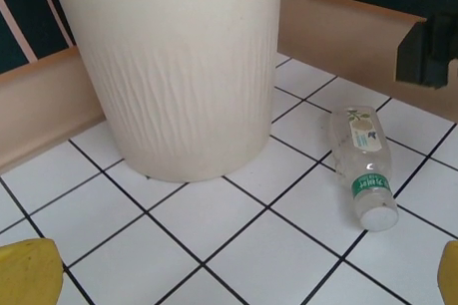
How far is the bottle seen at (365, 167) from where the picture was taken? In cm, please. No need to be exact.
roughly 44 cm
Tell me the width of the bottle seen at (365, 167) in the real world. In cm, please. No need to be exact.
roughly 7 cm
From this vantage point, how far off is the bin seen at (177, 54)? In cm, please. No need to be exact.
roughly 37 cm
